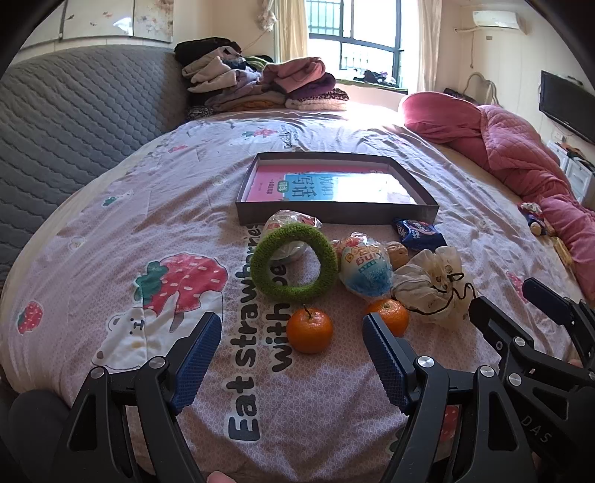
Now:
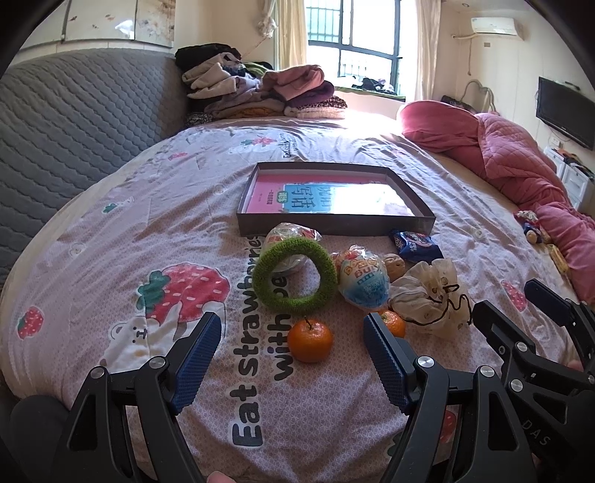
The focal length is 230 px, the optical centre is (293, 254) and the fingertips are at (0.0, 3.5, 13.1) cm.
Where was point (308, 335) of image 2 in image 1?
[308, 325]
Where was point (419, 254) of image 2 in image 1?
[422, 242]
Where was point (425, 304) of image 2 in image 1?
[429, 293]
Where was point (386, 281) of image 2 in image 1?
[389, 269]
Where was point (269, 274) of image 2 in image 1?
[267, 262]
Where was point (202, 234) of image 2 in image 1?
[201, 225]
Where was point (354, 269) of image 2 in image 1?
[356, 256]
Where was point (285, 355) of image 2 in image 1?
[283, 346]
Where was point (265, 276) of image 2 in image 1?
[263, 263]
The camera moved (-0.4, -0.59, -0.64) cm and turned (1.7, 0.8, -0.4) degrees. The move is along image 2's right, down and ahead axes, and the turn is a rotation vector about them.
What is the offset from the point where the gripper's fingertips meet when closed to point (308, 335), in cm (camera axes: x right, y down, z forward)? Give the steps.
Match in image 1: (308, 325)
Lens distortion: small
Corrected for the turn = (308, 325) rotated by (-1.7, -0.8, 0.4) degrees = (304, 333)
Shift in x = 304 − 308 = -4 px, too small to triangulate
Estimated depth ≈ 17.7 cm
Right of the camera ≈ 1.2 cm
Down from the camera ≈ 6.6 cm
Offset = (right, down, depth) − fingertips = (1.2, 6.6, 17.7) − (0.0, 3.5, 13.1) = (1.2, 3.1, 4.6) cm
Between the fingers? no
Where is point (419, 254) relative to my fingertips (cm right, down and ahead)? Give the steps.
Match in image 1: (422, 242)
Lens distortion: too large to triangulate
Estimated depth ≈ 25.3 cm
Right of the camera ≈ 15.5 cm
Down from the camera ≈ -0.1 cm
Offset = (right, down, depth) − fingertips = (15.5, -0.1, 25.3) − (0.0, 3.5, 13.1) = (15.5, -3.6, 12.2) cm
Between the fingers? no
